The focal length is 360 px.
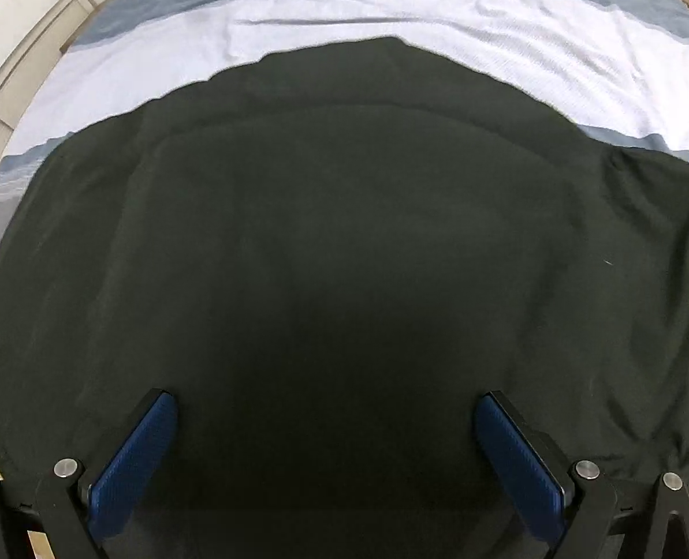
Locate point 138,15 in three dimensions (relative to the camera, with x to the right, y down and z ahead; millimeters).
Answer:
(-444, -595, 529)

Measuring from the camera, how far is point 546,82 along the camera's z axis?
0.279 meters

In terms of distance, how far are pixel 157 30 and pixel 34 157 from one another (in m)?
0.324

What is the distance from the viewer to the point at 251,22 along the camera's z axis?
1.321 feet

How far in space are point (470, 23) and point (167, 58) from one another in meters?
0.436

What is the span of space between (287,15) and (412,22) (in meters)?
0.177

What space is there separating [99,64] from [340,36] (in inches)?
19.99

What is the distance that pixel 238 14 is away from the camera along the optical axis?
42.5 cm

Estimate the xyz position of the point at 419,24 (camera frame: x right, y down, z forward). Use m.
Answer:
(0.095, -0.307, 0.343)

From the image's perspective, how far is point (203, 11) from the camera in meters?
0.464

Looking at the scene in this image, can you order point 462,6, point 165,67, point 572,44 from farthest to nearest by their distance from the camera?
1. point 165,67
2. point 462,6
3. point 572,44

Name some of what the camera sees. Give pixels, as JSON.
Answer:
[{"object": "garment", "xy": [365, 254]}]

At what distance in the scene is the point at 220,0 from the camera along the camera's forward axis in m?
0.467

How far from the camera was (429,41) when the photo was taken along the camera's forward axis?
1.074 ft

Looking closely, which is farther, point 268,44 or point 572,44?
point 268,44

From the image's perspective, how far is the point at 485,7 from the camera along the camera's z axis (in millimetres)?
337

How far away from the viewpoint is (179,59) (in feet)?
1.354
